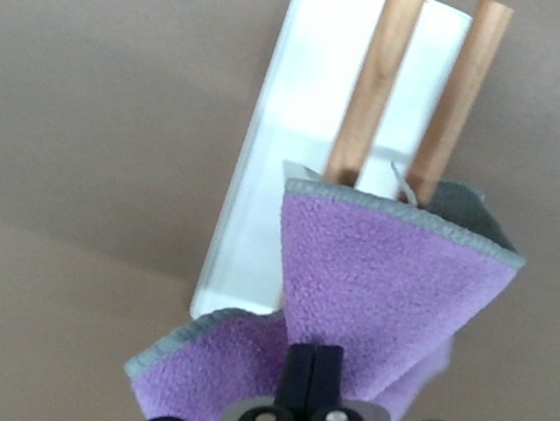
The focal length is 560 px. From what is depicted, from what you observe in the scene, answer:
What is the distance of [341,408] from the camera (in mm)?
123

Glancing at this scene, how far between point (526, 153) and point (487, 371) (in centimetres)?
16.7

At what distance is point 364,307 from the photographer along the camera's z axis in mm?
159

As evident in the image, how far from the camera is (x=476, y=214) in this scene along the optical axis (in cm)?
23.7

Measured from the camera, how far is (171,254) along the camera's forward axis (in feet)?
1.209

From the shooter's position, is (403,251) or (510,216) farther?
(510,216)

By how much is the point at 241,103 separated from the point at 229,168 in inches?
1.60

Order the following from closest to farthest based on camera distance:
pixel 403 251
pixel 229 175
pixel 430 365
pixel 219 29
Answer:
1. pixel 403 251
2. pixel 430 365
3. pixel 219 29
4. pixel 229 175

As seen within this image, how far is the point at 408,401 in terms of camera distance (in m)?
0.202

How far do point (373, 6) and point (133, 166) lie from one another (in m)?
0.172

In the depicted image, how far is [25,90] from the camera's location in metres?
0.334

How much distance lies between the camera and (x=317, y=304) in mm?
161

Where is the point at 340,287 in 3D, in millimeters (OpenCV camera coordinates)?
(18, 22, 160)

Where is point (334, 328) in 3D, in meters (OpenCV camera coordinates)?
(0.016, 0.034, 0.160)

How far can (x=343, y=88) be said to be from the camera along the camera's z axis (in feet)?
1.070

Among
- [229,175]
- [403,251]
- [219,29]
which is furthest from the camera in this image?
[229,175]

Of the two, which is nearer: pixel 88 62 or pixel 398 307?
pixel 398 307

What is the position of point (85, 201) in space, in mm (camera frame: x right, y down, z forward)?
(-118, -6, 357)

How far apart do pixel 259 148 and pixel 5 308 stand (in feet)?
0.645

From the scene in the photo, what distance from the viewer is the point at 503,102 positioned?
33.1cm

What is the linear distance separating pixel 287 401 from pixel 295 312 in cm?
3.6

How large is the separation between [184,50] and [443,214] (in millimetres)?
179

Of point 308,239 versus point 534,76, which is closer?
point 308,239
